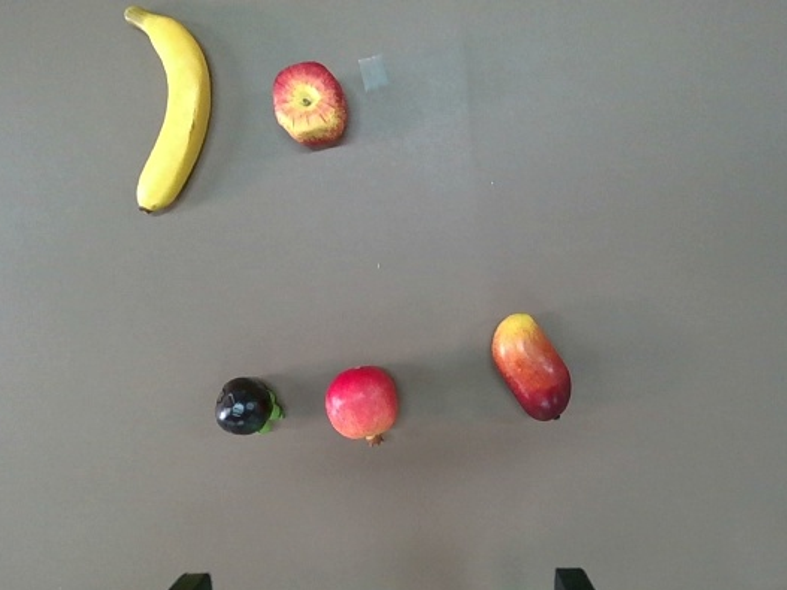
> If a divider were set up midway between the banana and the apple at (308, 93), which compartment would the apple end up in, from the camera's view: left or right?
Right.
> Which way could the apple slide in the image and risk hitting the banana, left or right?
Left.
